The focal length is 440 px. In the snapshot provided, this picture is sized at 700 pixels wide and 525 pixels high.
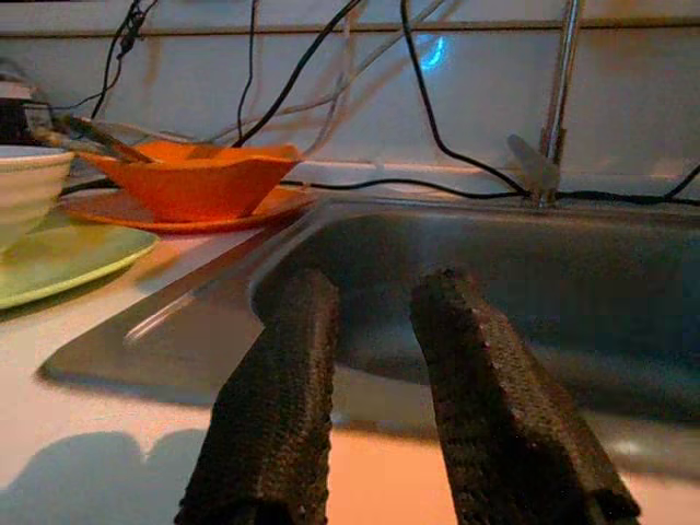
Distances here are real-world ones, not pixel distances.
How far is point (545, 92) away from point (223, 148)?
0.367 m

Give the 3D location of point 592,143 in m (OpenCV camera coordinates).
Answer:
(0.287, -0.135, 0.522)

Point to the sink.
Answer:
(526, 284)

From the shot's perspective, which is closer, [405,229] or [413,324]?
[413,324]

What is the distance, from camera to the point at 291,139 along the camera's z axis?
0.582 metres

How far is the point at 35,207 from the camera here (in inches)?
9.10

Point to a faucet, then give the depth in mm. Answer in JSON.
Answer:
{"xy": [558, 97], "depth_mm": 464}

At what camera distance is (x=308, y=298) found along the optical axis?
0.088 meters

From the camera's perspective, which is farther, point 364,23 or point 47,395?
point 364,23

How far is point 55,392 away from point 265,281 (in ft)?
0.464

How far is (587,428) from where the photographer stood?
0.062 m

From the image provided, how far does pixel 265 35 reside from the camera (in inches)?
21.06

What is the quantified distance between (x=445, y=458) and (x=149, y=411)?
104mm

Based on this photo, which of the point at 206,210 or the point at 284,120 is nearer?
the point at 206,210

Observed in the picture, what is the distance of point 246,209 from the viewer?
37.7 centimetres

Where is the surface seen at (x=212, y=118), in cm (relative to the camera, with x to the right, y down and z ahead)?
(-18.6, -18.6, 59.0)

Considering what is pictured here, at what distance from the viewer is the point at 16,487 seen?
0.376 ft

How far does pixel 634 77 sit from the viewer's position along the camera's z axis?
0.482m

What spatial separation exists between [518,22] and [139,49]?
0.476 metres
